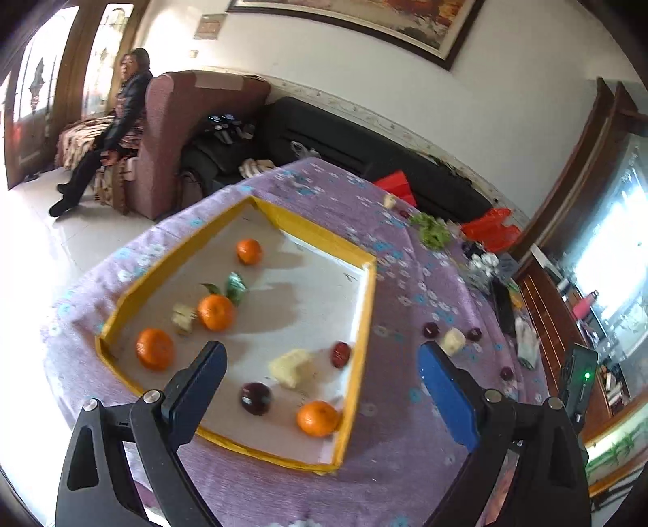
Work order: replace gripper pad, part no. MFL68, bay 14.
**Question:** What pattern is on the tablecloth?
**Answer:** It is purple with a scattered pattern of small flowers in blue and pale tones.

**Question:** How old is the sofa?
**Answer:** I can't tell the sofa's age from a photo.

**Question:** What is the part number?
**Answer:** MFL68

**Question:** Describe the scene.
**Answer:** A table with a patterned purple cloth holds a yellow-rimmed white tray of orange fruits, dark fruits and pale chunks, with more items lying around it. Two dark gripper fingers reach in from the bottom. Behind the table are a black sofa, a framed picture on the wall and a person sitting near the doors.

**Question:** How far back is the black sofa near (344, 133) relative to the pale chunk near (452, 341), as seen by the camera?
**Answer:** 42.9 in

